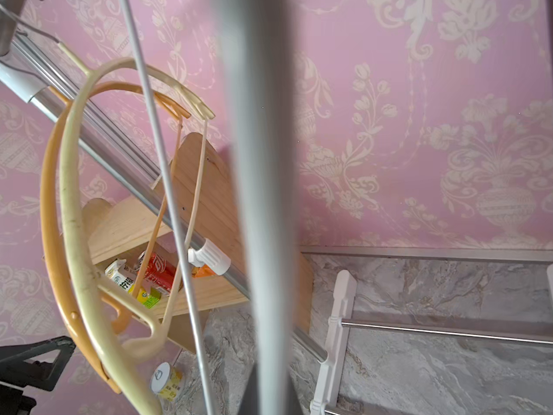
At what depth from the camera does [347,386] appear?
57.9cm

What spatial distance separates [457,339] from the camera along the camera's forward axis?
1.736 feet

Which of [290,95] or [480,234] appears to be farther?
[480,234]

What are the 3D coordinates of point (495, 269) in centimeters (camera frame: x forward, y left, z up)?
(56.4, -40.8, -10.8)

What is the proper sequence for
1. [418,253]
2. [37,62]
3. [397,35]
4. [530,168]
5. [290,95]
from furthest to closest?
[37,62] > [418,253] > [530,168] > [397,35] > [290,95]

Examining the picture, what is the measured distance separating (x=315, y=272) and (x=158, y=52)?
2.016ft

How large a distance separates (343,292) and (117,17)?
70.2cm

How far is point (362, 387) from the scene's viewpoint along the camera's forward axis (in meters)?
0.565

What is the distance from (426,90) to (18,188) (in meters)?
0.918

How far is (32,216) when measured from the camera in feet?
2.404

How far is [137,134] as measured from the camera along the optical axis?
85.5 cm

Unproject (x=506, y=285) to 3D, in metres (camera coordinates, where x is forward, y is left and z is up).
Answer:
(0.540, -0.408, -0.130)

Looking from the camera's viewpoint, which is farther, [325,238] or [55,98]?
[325,238]

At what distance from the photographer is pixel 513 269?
0.550 meters

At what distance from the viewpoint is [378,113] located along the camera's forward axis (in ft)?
1.586

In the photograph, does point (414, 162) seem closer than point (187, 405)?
Yes

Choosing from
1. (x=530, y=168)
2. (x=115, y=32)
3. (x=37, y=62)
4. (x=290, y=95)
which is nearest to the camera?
(x=290, y=95)

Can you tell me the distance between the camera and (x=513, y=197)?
498mm

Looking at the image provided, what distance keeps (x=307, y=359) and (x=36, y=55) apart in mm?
973

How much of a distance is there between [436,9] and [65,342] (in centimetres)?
51.2

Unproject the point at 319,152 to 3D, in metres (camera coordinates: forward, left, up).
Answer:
(0.602, -0.086, 0.104)

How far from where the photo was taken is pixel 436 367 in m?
0.519

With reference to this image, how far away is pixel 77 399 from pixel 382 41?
104.8 cm
